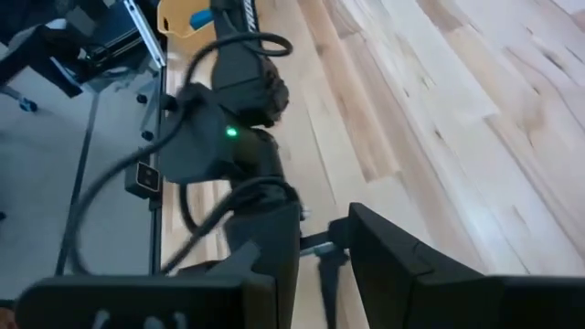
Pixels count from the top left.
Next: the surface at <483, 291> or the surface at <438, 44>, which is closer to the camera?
the surface at <483, 291>
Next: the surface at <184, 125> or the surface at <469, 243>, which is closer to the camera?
the surface at <184, 125>
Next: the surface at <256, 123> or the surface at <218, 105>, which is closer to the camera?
the surface at <218, 105>
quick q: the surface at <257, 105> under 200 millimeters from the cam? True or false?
false
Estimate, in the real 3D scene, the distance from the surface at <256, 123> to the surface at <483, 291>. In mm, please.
about 269 millimeters
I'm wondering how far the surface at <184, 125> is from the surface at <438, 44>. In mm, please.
about 375 millimeters
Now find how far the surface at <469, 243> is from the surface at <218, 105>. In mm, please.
about 279 millimeters
